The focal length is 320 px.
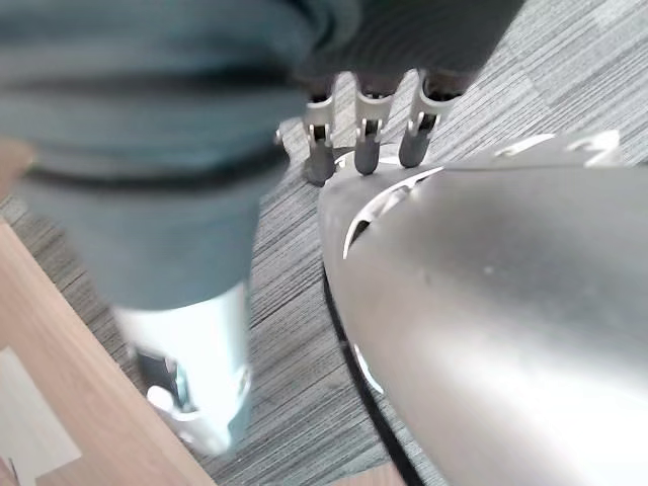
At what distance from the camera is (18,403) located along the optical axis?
0.518 meters

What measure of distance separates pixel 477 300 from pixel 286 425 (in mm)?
644

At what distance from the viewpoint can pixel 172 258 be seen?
0.062 metres

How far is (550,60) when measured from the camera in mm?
474

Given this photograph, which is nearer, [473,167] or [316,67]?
[316,67]

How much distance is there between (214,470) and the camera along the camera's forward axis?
64.4 centimetres

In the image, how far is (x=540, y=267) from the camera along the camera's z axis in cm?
6.7

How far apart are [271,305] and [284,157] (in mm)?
521

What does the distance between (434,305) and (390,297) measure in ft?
0.045

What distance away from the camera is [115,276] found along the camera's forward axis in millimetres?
64

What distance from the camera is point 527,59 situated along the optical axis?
0.468 m

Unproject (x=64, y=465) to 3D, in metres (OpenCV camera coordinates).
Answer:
(-0.435, 0.368, 0.566)

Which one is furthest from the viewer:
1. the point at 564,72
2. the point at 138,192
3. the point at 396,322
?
the point at 564,72

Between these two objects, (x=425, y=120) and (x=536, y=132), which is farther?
(x=536, y=132)

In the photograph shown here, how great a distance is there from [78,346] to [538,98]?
82.2cm

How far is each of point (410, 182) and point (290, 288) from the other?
0.457 m

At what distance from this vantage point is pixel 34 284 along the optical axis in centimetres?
48.1

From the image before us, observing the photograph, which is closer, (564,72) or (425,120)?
(425,120)

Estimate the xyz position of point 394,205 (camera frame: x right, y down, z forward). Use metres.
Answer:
(0.030, -0.019, 0.112)

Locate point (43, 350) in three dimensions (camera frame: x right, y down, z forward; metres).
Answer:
(-0.421, 0.146, 0.508)

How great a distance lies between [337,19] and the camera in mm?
55

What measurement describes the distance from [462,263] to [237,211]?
55mm

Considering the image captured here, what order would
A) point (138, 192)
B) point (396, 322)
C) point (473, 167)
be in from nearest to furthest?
point (138, 192)
point (396, 322)
point (473, 167)
